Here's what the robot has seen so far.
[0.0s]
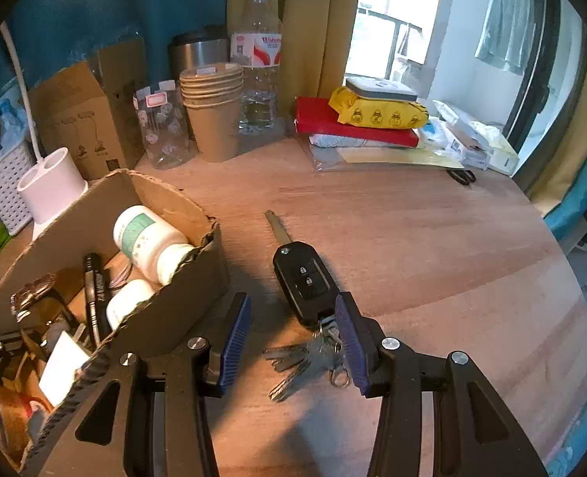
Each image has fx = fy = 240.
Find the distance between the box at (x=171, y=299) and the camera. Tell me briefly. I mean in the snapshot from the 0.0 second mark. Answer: 11.1 cm, roughly.
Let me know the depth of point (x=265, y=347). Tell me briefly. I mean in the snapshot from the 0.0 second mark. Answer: It's 15.0 cm away.
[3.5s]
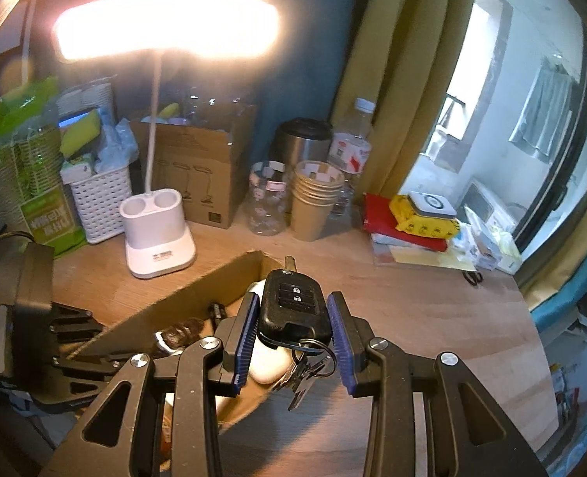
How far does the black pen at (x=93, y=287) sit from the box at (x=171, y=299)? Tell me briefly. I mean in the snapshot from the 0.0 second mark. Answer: About 9.4 cm apart.
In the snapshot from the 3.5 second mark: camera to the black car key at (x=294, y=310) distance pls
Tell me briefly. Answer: I'd say 11.3 cm.
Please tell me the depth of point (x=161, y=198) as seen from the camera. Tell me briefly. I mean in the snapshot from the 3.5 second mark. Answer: That's 30.2 cm.
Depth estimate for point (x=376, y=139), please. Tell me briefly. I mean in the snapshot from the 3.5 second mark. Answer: 38.9 cm or so.
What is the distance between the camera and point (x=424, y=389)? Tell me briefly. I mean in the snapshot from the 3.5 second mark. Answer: It's 6.3 cm away.
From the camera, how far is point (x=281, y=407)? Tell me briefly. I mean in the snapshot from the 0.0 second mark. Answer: It's roughly 12.4 cm from the lens.
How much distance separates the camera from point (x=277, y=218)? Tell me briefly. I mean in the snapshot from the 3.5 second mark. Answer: Approximately 36.9 cm.
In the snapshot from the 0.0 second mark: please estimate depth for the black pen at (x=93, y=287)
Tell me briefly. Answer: Roughly 13.5 cm.
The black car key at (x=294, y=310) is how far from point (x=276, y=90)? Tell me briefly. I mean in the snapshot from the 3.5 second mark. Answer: Roughly 34.3 cm in a straight line.
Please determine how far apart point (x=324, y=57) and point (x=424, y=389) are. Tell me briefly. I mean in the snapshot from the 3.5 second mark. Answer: It's about 40.5 cm.
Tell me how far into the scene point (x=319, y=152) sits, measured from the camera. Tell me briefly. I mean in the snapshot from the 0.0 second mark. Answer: About 30.2 cm from the camera.
